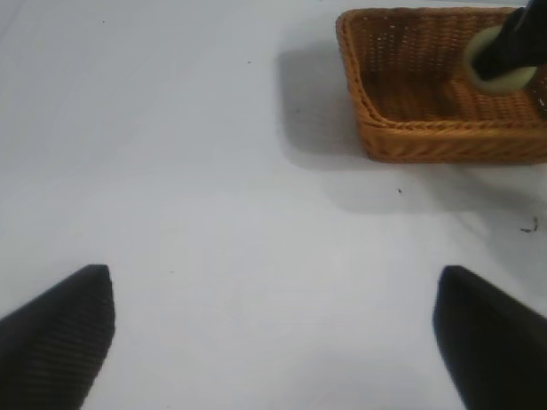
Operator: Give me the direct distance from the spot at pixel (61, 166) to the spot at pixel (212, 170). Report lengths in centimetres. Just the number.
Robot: 13.7
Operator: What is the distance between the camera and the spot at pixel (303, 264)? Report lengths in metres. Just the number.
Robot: 0.372
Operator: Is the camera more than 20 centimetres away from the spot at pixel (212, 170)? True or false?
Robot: true
